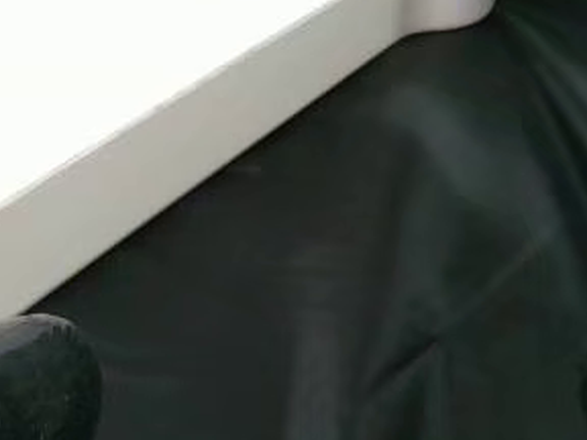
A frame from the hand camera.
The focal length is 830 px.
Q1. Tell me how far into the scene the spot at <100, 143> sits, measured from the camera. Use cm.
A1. 22.8

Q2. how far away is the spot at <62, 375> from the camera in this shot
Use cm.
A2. 8.7

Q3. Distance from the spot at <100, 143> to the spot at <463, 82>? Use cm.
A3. 14.0

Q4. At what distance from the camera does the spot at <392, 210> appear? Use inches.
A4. 9.5

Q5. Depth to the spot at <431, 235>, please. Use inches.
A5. 9.2

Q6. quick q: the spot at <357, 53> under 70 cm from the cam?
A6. Yes.

